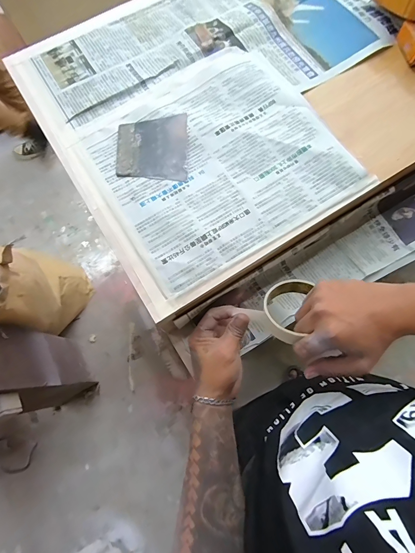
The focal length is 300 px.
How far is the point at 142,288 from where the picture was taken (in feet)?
1.24

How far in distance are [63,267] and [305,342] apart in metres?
1.20

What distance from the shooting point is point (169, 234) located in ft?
1.30

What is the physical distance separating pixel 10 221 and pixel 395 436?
1.87m

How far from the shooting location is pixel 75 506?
116.2 centimetres

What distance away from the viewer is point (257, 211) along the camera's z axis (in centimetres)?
40.2

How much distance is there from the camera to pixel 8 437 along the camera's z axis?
3.916 feet

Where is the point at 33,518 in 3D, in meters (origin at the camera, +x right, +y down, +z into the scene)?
(-0.661, 0.922, 1.154)

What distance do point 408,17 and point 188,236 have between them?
1.588ft

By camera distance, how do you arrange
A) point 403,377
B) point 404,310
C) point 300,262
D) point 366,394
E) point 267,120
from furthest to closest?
1. point 403,377
2. point 300,262
3. point 267,120
4. point 366,394
5. point 404,310

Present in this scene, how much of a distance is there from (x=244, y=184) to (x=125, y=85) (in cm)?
25.2

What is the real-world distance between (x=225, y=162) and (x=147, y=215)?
0.13 meters

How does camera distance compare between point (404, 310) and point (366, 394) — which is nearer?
point (404, 310)

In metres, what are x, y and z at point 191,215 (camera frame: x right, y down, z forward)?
(-0.022, -0.081, 0.403)

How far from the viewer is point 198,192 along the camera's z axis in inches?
16.35

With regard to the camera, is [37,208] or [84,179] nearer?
[84,179]

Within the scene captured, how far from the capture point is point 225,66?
1.543 feet

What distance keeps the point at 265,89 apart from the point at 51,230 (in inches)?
50.71

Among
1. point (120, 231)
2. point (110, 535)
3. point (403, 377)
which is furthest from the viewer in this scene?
point (403, 377)

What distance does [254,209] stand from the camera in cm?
40.3

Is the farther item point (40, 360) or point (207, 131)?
point (40, 360)

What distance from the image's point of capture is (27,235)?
1.58 metres

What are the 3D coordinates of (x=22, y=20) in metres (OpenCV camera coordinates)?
(-0.847, -1.176, 1.391)
